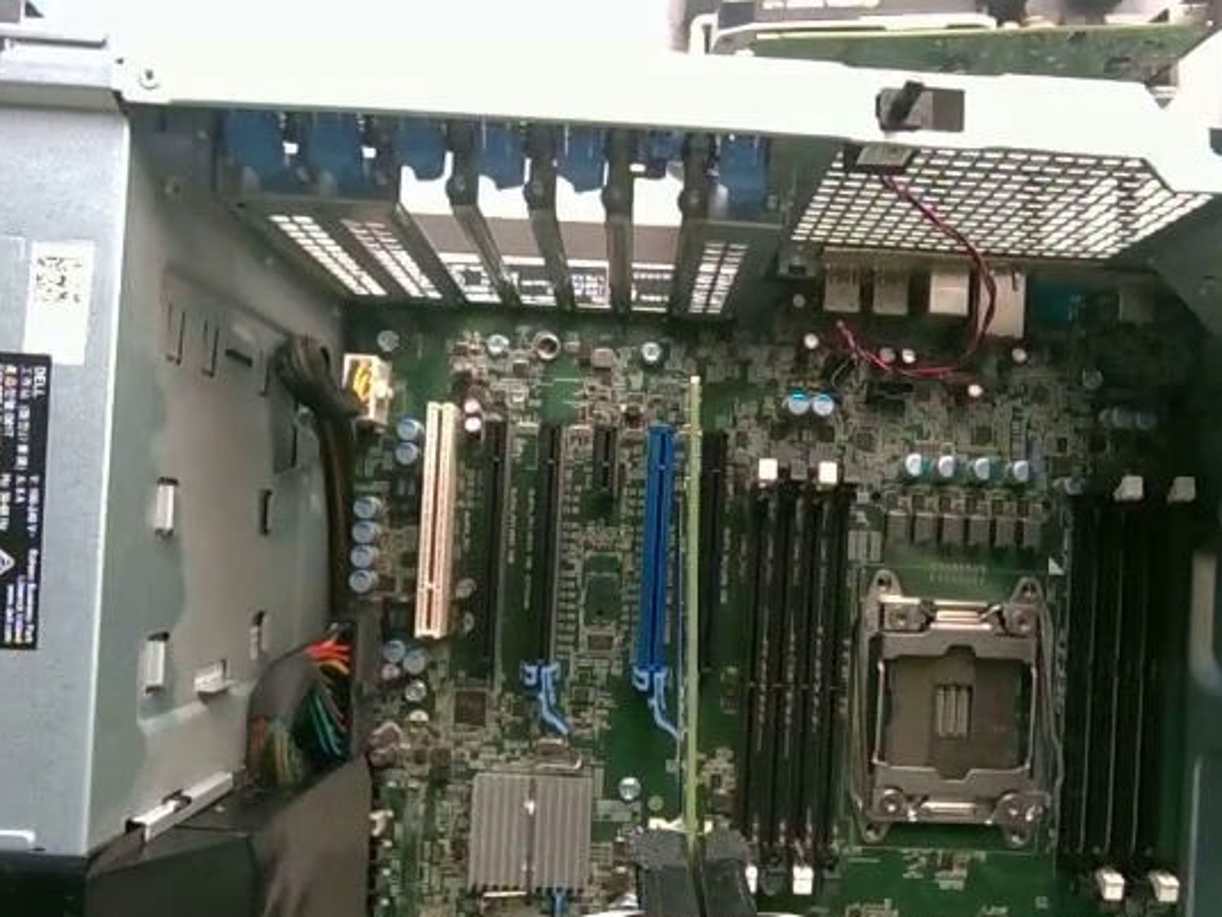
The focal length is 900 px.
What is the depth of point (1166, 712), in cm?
34.2
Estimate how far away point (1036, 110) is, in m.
0.20
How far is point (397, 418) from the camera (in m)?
0.34
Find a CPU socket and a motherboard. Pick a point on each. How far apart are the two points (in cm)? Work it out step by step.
CPU socket: at (949, 708), depth ~ 34.0 cm
Motherboard: at (771, 580), depth ~ 34.1 cm
Offset across the image ~ 8.3 cm
Depth offset = 34.1 - 34.0 = 0.1 cm
Total distance = sqrt(offset across the image**2 + depth offset**2) = sqrt(8.3**2 + 0.1**2) = 8.3 cm
